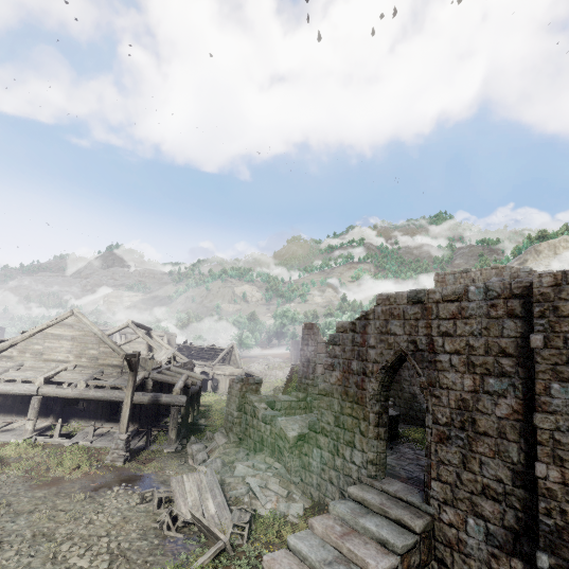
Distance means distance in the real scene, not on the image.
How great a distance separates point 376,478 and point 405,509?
1518mm

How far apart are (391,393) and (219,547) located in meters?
15.6

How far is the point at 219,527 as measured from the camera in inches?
394

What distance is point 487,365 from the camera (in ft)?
27.1

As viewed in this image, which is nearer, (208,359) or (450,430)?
(450,430)

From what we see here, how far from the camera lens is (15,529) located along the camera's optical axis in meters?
9.45

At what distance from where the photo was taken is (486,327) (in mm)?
8455

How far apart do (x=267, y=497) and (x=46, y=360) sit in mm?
15250

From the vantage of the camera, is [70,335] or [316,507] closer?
[316,507]

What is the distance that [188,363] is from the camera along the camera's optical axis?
31490mm

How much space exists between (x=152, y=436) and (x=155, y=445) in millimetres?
1153

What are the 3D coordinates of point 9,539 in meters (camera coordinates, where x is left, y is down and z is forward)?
(7.23, 6.77, 8.96)

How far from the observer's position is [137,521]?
33.8 feet

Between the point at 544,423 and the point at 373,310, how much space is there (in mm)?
5590

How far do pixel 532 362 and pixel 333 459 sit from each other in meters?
7.20

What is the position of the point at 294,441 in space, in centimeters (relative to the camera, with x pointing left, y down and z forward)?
(-39, 604, 1277)

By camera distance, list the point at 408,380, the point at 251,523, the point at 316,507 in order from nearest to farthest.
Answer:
the point at 251,523, the point at 316,507, the point at 408,380

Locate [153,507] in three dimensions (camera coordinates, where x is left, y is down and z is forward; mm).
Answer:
(4309, 7388, 11114)

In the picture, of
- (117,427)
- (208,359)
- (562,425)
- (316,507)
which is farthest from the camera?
(208,359)

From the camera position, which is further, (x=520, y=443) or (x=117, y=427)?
(x=117, y=427)

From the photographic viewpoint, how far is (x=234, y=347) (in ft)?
154

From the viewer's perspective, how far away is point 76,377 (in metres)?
18.0

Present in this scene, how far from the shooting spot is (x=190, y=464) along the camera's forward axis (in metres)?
15.3
